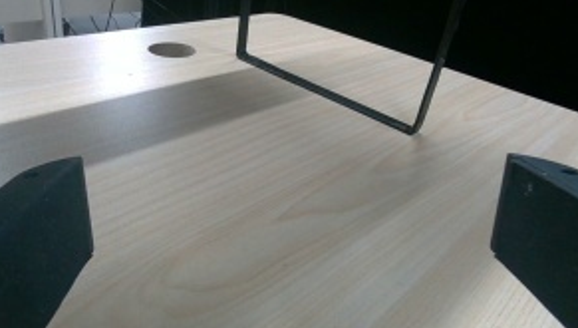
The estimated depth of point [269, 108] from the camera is 14.6 inches.
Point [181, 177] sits 10.3 inches from the camera.
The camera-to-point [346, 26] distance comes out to 47.0 inches.
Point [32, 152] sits 10.4 inches from the camera.
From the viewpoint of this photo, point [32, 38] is 56.4 inches away.
